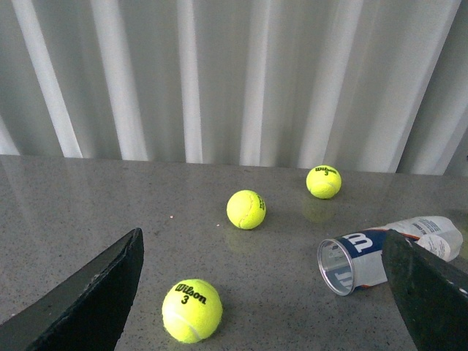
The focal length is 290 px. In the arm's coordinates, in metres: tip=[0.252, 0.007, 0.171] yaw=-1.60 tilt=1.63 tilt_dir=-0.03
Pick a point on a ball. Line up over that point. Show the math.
Ball: at (192, 307)
Where the gripper would land: below the picture
Gap right in the picture ~ -0.047 m
Gap up in the picture ~ 0.139 m
Picture right, in the arm's axes = (cos(yaw), sin(yaw)) = (cos(-1.60), sin(-1.60)) = (-0.029, -1.000)
Picture up, in the arm's axes = (-sin(yaw), cos(yaw)) = (1.000, -0.029)
Move = gap right * picture right + gap up * picture up = -0.047 * (-0.029, -1.000) + 0.139 * (1.000, -0.029) = (0.140, 0.043) m
Target = tip + move = (0.252, 0.007) + (0.140, 0.043) = (0.392, 0.050) m
Distance to move = sqrt(0.140**2 + 0.043**2) = 0.146 m
Lined up before the move (within 0.02 m)? 0.146 >= 0.02, so no
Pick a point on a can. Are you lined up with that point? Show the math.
Can: at (349, 257)
Where the gripper would land: below the picture
Gap right in the picture ~ 0.136 m
Gap up in the picture ~ 0.188 m
Picture right, in the arm's axes = (cos(yaw), sin(yaw)) = (cos(-1.60), sin(-1.60)) = (-0.029, -1.000)
Picture up, in the arm's axes = (-sin(yaw), cos(yaw)) = (1.000, -0.029)
Move = gap right * picture right + gap up * picture up = 0.136 * (-0.029, -1.000) + 0.188 * (1.000, -0.029) = (0.184, -0.141) m
Target = tip + move = (0.252, 0.007) + (0.184, -0.141) = (0.436, -0.134) m
Distance to move = sqrt(0.184**2 + (-0.141)**2) = 0.232 m
Lined up (within 0.02 m)? 0.232 >= 0.02, so no
